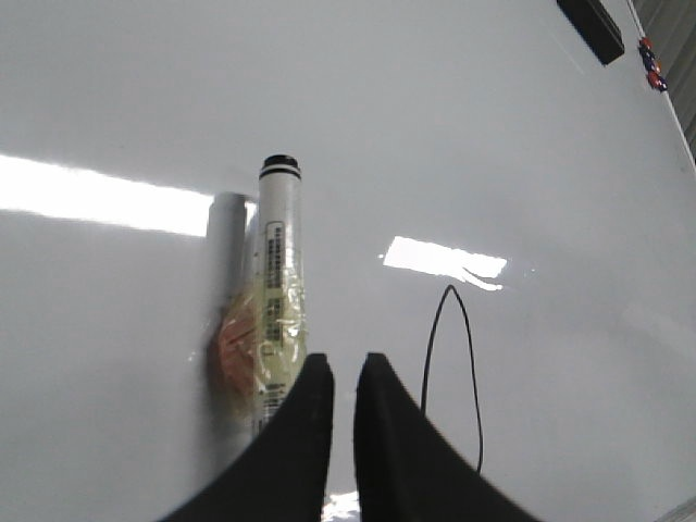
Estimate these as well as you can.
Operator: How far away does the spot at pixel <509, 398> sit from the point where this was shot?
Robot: 29.4cm
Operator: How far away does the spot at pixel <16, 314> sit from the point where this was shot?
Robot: 15.9cm
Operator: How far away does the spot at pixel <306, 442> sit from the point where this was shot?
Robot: 7.8cm
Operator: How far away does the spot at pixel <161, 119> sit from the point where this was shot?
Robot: 21.5cm
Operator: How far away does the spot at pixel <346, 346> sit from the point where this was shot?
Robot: 23.5cm
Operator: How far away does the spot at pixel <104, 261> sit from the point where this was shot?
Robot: 18.2cm
